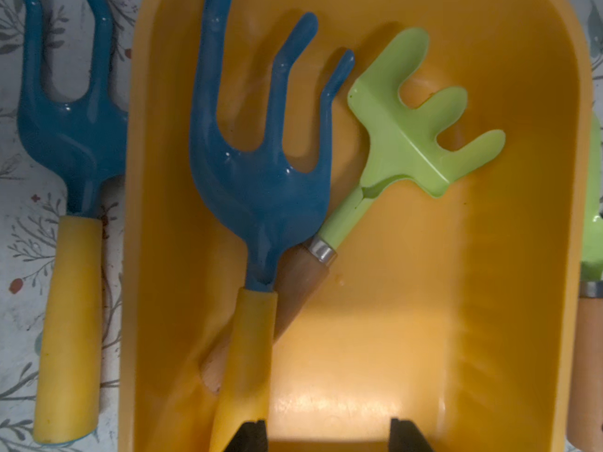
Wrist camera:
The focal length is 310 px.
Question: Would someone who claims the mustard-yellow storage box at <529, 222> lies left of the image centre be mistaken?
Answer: yes

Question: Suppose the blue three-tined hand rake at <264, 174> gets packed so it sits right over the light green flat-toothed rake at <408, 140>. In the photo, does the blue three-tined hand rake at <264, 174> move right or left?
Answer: right

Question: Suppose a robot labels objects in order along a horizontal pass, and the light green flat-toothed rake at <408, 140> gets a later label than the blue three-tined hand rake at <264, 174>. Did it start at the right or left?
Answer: left

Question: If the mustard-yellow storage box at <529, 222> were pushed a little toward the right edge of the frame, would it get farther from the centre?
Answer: yes

